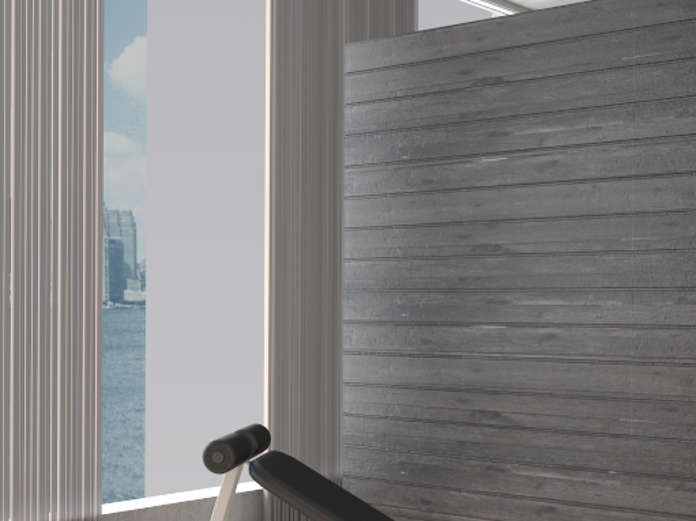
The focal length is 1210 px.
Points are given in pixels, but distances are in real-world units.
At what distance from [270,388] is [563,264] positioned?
1.54m

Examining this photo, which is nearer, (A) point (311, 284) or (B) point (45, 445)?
(B) point (45, 445)

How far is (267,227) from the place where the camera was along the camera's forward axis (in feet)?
17.4

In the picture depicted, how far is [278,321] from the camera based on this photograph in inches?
209

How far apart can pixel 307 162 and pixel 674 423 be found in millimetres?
2163

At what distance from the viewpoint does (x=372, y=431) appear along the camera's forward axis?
481cm

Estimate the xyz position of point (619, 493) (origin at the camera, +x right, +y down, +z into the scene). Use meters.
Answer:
(0.93, 0.80, 4.14)

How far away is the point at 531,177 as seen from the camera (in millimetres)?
4405

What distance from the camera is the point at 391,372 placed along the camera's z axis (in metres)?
4.77

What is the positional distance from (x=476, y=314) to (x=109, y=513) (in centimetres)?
161

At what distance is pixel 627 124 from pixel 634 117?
3 centimetres

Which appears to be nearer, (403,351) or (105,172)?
(403,351)

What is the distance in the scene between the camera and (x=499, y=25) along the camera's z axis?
4517 mm

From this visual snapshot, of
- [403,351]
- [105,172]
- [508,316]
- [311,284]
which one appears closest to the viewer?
[508,316]

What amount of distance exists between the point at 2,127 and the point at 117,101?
100 ft

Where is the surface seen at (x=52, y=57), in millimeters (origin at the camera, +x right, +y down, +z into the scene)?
(-1086, -744, 4442)

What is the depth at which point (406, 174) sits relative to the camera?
4.75m

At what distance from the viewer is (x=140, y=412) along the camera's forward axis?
1333 inches

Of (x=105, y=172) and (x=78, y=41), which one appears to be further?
(x=105, y=172)

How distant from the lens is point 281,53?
5.36 m

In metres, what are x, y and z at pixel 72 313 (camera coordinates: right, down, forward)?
(-1.02, 0.20, 4.45)

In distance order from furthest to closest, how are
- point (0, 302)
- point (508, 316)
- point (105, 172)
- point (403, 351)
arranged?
point (105, 172) > point (403, 351) > point (508, 316) > point (0, 302)

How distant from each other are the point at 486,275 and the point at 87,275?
1.49m
